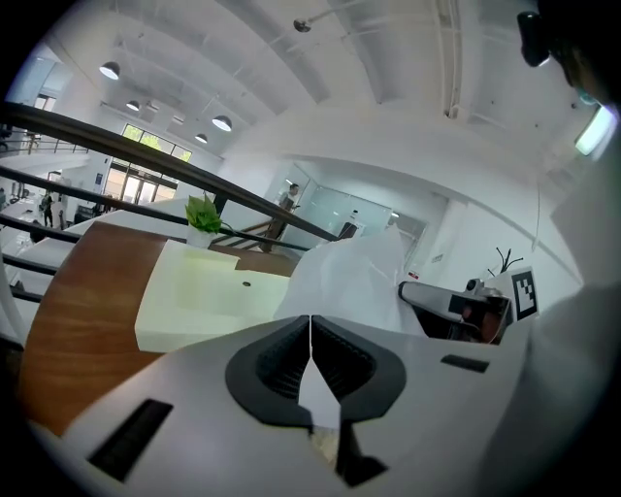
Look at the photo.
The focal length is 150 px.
From the camera's point of view, which is nearer: pixel column 291, row 136 or pixel column 317, row 326? -> Pixel column 317, row 326.
From the camera's point of view, which is nearer: pixel column 323, row 136 or pixel column 199, row 219? -> Pixel column 199, row 219.
From the camera's point of view, which is nearer: pixel column 377, row 191 or pixel column 310, row 205? -> Pixel column 377, row 191.
Range to pixel column 251, row 135? Roughly is fine. -> 3.8 m.
Please determine how far apart pixel column 317, row 326 and pixel column 323, row 136 are. Roughly is fine. -> 3.2 m.
Pixel column 199, row 219 from pixel column 310, row 205, distance? Roughly is fine. -> 4.4 m.
I need the actual distance from pixel column 251, row 135 to pixel column 377, row 191, not the on-screen one. Roughly is fine. -> 4.2 m.
